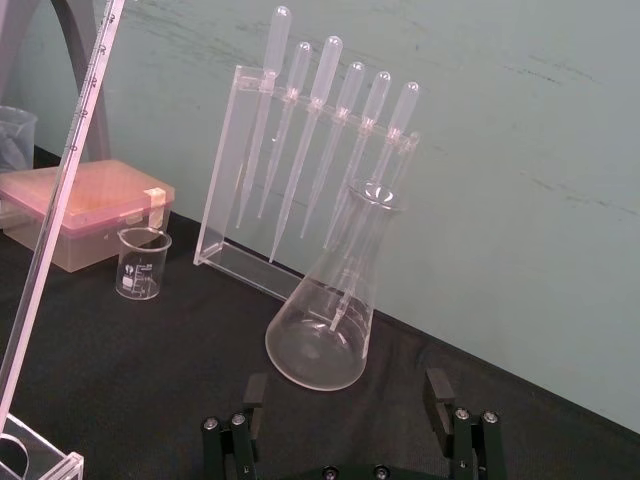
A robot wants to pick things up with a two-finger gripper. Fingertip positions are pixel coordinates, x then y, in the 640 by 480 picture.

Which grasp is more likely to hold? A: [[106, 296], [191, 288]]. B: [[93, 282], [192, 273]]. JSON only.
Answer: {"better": "B", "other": "slips"}

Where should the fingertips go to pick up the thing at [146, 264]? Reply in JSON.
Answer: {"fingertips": [[101, 264], [179, 271]]}

